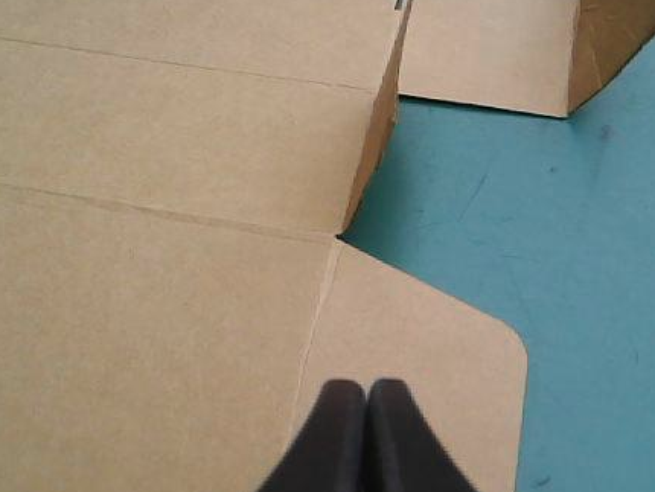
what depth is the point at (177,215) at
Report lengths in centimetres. 39.2cm
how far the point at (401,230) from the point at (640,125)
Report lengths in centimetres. 14.3cm
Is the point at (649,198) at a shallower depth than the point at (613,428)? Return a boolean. False
